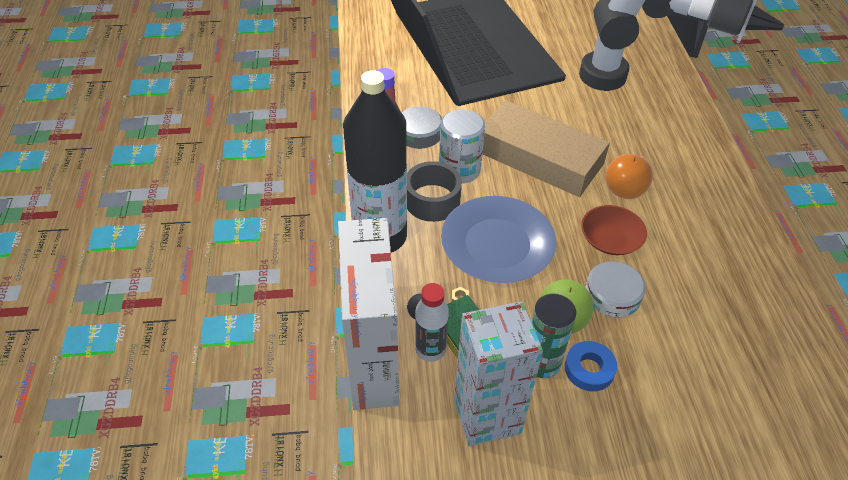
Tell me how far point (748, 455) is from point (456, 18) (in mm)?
1042

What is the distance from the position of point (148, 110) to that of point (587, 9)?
4.737 ft

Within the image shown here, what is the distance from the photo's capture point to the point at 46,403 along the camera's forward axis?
1.683 metres

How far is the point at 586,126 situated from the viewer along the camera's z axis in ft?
4.520

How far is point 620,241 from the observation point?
1.188 m

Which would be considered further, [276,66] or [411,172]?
[276,66]

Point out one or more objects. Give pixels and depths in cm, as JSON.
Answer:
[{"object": "bowl", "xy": [614, 230], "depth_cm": 120.4}, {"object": "bottle", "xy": [377, 158], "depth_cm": 101.1}]

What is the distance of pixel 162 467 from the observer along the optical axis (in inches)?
62.52

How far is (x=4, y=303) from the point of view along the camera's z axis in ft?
6.109

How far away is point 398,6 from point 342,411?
89.7cm

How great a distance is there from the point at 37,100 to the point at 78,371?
109.0 cm

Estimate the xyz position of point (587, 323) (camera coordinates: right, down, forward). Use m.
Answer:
(0.232, 0.119, 1.047)

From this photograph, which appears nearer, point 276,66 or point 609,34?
point 609,34

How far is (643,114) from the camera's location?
1.403 m

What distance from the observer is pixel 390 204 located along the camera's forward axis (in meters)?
1.087

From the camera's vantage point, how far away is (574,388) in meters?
1.018

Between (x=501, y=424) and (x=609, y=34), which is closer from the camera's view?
(x=501, y=424)

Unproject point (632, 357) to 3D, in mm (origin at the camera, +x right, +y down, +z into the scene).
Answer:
(298, 168, 1052)
